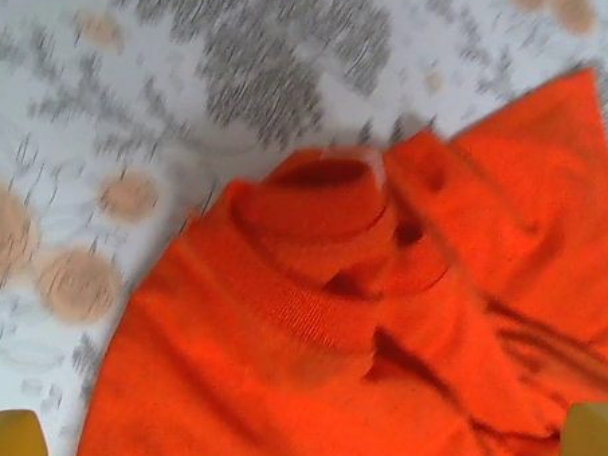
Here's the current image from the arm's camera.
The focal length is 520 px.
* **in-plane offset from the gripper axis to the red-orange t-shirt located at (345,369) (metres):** right by 0.017 / down by 0.050
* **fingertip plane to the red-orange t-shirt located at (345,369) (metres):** 0.077
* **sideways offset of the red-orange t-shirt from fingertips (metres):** right by 0.017
